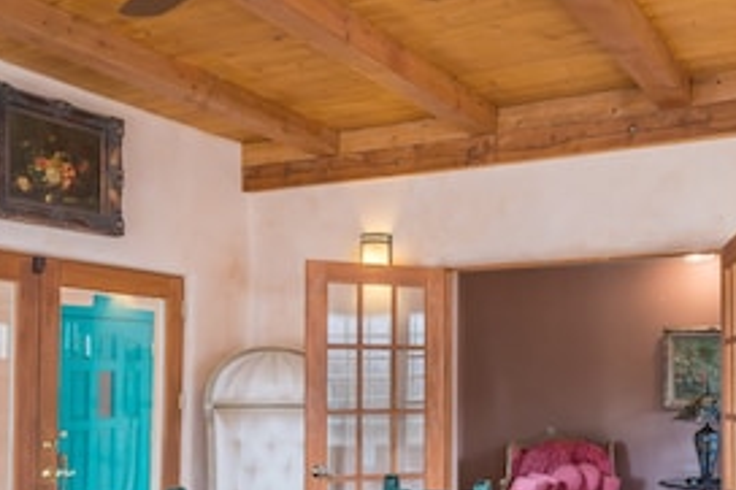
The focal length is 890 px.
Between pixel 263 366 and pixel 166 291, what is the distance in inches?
26.6

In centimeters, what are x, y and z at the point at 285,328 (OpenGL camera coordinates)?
(-49, -52, -542)

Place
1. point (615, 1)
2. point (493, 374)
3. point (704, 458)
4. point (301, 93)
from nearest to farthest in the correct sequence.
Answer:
point (615, 1), point (301, 93), point (704, 458), point (493, 374)

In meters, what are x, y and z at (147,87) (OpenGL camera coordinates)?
(-1.01, 0.71, -4.39)

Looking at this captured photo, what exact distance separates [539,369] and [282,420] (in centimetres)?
328

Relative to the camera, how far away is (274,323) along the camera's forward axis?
5473 mm

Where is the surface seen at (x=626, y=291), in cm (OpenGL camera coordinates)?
(219, -39, -734)

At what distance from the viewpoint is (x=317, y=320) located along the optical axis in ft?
15.6

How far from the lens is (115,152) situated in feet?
15.7

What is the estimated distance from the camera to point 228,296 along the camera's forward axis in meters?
5.43

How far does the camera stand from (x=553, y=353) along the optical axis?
7558 mm

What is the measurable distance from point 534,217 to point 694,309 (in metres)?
3.06

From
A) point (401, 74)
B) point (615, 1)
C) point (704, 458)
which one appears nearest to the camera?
point (615, 1)

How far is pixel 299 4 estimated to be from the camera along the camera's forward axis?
11.1ft

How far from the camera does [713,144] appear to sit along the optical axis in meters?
4.16

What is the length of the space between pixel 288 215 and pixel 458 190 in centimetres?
114

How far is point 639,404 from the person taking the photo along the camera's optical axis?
7103mm

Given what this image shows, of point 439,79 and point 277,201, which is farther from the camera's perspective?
point 277,201

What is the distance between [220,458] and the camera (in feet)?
16.4

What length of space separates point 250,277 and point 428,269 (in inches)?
49.8

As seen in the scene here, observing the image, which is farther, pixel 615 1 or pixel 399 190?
pixel 399 190

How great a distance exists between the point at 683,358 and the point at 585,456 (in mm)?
1149

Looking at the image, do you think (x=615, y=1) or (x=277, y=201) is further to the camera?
(x=277, y=201)
